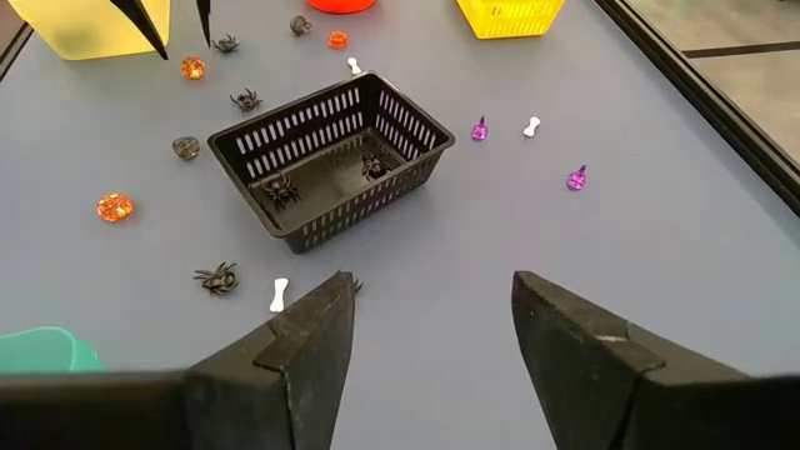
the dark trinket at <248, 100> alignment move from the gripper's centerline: left by 15.9 centimeters and up by 2.8 centimeters
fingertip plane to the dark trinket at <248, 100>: 32.6 centimeters
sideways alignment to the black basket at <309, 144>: left by 8.6 centimeters
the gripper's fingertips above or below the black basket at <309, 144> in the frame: below
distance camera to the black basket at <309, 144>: 35.3 centimeters
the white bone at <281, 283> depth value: 28.9 centimeters
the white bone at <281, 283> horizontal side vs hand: left
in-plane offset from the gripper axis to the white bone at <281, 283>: left by 9.2 centimeters and down by 8.5 centimeters
